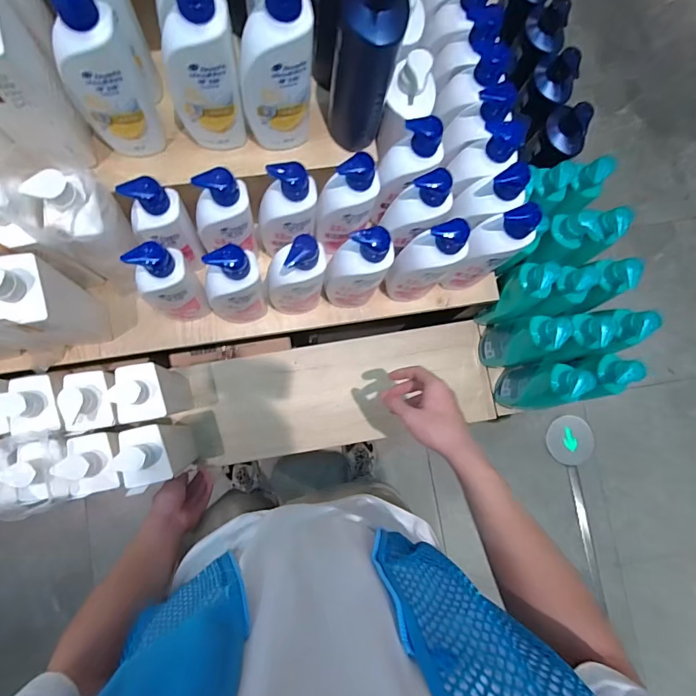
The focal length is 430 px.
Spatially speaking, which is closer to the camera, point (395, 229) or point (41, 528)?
point (395, 229)

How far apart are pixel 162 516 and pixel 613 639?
0.544 metres

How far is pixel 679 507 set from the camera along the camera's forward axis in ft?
5.568

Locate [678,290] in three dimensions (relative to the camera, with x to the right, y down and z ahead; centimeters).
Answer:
(119.7, -20.6, 170.9)

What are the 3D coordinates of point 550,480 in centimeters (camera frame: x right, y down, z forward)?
(71.8, 47.8, 160.3)

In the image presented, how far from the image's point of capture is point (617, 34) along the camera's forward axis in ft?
6.448

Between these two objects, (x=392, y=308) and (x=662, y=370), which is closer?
(x=392, y=308)

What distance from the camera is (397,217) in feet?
2.031

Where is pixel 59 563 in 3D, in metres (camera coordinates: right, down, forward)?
(-0.995, 0.742, 1.375)

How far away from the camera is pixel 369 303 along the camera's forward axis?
73.7cm

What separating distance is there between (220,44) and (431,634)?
0.550 metres

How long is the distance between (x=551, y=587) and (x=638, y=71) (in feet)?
7.366

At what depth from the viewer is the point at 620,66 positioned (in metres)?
1.976

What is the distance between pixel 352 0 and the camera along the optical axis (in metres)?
0.448

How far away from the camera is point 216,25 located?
1.406 feet

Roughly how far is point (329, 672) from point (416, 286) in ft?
1.691

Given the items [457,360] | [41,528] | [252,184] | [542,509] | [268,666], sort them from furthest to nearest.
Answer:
[542,509], [41,528], [457,360], [252,184], [268,666]

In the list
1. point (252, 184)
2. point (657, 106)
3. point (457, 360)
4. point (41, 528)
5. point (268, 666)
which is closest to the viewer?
point (268, 666)

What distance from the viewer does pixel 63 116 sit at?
49.6cm

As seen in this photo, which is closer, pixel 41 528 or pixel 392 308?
pixel 392 308

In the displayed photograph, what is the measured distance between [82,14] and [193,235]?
258 mm

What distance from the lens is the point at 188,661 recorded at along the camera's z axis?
25.9cm

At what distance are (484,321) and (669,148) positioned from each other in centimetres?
154.1
